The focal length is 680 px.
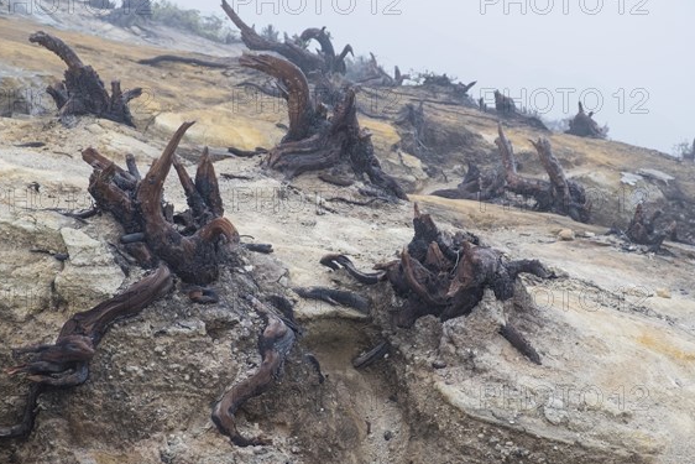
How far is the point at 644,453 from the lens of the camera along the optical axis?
15.5 feet

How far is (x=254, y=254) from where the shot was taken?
5.97 m

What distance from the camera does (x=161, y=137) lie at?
39.7ft

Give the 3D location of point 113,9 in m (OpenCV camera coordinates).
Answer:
(-9.54, -9.06, 27.64)

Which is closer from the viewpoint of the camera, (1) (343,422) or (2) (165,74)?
(1) (343,422)

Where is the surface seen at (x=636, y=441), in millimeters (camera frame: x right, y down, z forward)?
(2044, 1479, 4767)

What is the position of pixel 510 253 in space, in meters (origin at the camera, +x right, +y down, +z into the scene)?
(2.07, 0.27, 8.60)

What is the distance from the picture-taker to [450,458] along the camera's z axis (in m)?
4.80

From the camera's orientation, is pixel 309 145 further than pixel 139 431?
Yes

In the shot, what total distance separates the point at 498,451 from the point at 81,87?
26.6 ft

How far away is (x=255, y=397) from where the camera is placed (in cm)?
479

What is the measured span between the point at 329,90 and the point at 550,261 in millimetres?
9228

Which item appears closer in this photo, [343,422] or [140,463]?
[140,463]

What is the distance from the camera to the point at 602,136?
2268 centimetres

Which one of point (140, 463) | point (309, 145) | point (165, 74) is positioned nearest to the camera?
point (140, 463)

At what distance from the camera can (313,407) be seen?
505cm

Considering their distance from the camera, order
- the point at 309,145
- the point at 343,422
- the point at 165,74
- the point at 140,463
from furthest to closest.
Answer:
1. the point at 165,74
2. the point at 309,145
3. the point at 343,422
4. the point at 140,463

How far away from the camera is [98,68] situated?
49.6 feet

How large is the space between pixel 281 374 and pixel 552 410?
1.96 metres

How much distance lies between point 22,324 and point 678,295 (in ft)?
24.2

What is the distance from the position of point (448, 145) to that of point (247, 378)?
14741 mm

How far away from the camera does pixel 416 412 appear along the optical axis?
5.16 m

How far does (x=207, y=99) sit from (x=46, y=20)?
32.9ft
